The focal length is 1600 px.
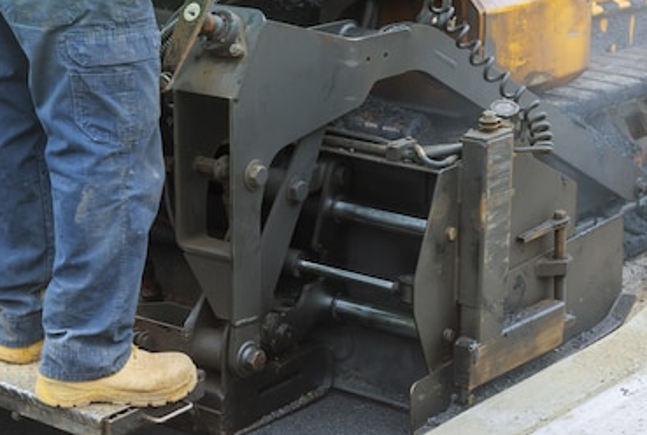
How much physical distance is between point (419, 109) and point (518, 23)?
0.53m

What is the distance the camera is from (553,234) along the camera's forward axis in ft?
15.7

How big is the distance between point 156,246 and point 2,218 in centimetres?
79

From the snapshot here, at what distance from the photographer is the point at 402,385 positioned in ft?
15.3

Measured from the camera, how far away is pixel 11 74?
3703mm

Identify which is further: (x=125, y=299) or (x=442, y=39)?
(x=442, y=39)

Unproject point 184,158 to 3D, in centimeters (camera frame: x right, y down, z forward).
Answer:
(-36, -15, 412)

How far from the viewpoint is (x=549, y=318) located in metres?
4.73

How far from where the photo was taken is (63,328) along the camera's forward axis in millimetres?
3682

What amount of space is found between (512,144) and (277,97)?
0.71 metres

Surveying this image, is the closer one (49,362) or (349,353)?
(49,362)

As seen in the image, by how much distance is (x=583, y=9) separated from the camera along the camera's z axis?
5485 millimetres

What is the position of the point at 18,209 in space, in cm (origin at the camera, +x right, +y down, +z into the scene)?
(-73, -2, 381)

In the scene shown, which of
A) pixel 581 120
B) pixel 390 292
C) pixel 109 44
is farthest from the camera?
pixel 581 120

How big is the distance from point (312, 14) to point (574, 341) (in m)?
1.34

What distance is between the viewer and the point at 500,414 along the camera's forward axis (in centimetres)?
407

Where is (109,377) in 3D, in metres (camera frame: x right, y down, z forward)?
(-0.50, 0.38, 3.77)

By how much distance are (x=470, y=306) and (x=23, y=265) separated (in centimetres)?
126

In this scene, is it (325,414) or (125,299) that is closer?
(125,299)

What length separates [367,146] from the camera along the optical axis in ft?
14.5

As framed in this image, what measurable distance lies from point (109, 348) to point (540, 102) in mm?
1923

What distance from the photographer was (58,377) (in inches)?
147

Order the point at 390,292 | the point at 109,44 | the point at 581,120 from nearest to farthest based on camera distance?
the point at 109,44, the point at 390,292, the point at 581,120
